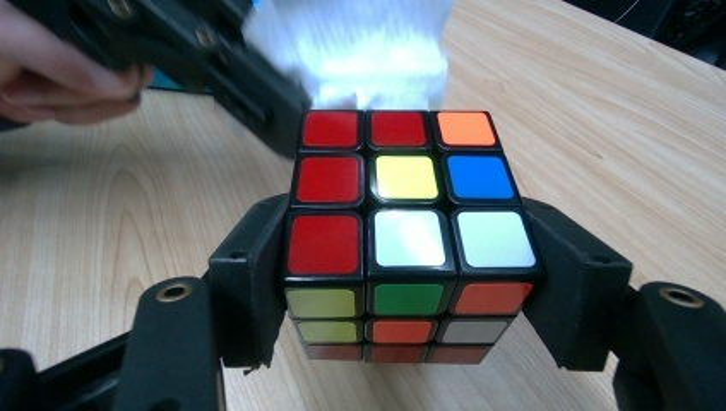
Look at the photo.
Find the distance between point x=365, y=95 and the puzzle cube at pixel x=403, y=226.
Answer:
About 6.0 cm
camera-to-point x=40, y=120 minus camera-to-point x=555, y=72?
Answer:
About -14.8 cm
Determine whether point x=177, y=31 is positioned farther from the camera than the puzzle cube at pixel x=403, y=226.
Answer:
Yes
